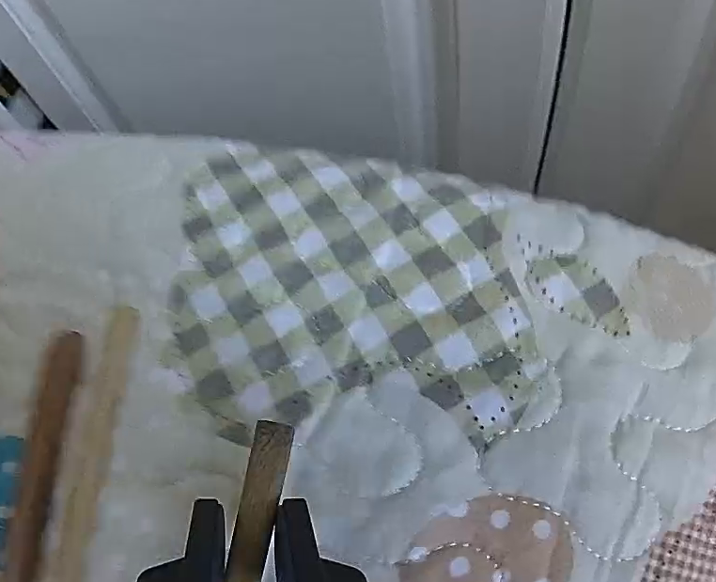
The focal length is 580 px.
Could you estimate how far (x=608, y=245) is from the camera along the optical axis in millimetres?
155

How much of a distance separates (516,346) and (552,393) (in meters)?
0.015

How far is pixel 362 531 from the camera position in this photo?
0.130m

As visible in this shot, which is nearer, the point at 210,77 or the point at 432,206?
the point at 432,206

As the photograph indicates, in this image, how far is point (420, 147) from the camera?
1.373 ft

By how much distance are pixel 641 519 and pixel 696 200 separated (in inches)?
12.54

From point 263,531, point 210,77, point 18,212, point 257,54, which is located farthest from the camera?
point 210,77

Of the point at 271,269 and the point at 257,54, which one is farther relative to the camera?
the point at 257,54

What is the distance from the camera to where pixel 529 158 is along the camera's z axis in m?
0.395

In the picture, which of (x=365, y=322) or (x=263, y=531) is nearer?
(x=263, y=531)

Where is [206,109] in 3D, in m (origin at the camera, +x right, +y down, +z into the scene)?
(-0.114, -0.147, 0.435)

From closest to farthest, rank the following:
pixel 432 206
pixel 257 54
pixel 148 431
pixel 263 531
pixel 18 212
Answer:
pixel 263 531
pixel 148 431
pixel 432 206
pixel 18 212
pixel 257 54

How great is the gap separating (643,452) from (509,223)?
7.1cm

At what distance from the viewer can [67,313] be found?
0.537ft

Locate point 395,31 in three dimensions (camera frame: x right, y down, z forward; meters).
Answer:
(0.028, -0.156, 0.325)

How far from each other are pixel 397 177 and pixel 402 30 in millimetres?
194

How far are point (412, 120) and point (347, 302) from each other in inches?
10.76

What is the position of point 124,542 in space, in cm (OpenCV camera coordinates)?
(-6.0, 6.5, 13.2)

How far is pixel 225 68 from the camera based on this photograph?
388 mm

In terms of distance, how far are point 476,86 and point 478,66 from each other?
0.70 inches

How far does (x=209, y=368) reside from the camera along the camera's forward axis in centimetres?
15.1

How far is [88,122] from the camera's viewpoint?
484 mm

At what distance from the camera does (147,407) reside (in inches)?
5.82
